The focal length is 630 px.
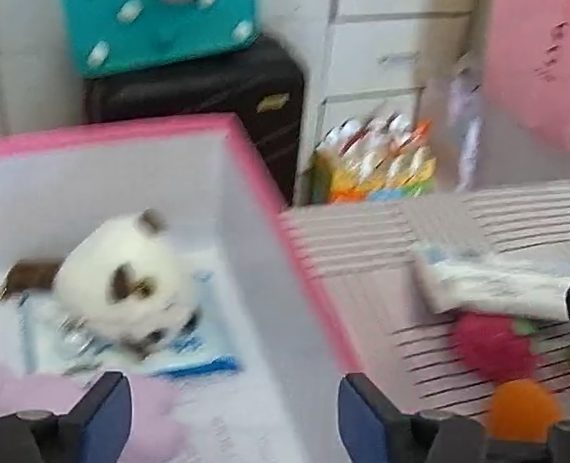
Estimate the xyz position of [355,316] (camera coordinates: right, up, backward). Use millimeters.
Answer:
(46, -55, -407)

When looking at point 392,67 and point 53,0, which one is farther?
point 392,67

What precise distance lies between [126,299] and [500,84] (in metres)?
0.973

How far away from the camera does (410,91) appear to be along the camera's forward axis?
52.93 inches

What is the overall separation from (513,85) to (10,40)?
87.6cm

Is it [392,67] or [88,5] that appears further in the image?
[392,67]

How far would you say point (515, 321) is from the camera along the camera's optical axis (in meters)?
0.365

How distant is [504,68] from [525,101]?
7.7 cm

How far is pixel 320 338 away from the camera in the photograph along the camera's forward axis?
0.273m

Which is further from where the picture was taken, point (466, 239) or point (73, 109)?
point (73, 109)

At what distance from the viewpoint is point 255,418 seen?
0.333 m

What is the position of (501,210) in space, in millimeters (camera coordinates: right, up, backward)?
(186, 18, -515)

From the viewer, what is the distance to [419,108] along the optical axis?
53.30 inches

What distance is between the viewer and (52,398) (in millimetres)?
285

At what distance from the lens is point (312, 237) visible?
461 millimetres

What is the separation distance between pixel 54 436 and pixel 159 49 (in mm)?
852

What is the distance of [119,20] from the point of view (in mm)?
823

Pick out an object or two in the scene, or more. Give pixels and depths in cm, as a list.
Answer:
- purple plush (153, 421): 31.6 cm
